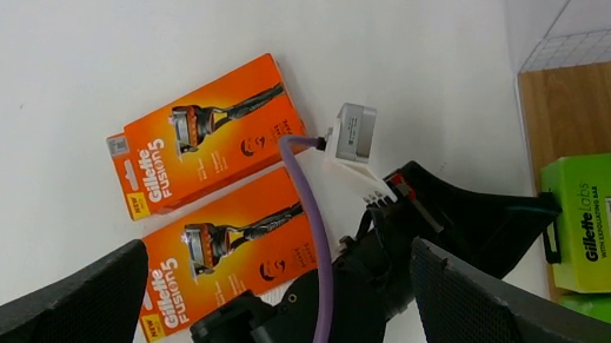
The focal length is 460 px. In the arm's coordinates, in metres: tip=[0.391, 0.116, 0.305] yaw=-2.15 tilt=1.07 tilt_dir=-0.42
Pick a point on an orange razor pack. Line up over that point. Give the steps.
Orange razor pack: pixel (217, 134)
Where the gripper would land: (362, 263)
Gap right in the image ≈ -0.137 m
Gap up in the image ≈ 0.127 m
Image right, in the arm's axes = (cos(yaw), sin(yaw)) = (cos(-2.15), sin(-2.15)) = (-0.547, -0.837)
Image up, in the arm's axes = (-sin(yaw), cos(yaw)) = (0.837, -0.547)
Move = gap right * image right + gap up * image up = -0.137 * (-0.547, -0.837) + 0.127 * (0.837, -0.547) = (0.181, 0.045) m
Target = tip + move = (0.391, 0.116) + (0.181, 0.045) = (0.572, 0.161) m
Distance to move = sqrt(0.181^2 + 0.045^2) = 0.187 m
Lined up before the move (within 0.02 m)? 0.187 >= 0.02, so no
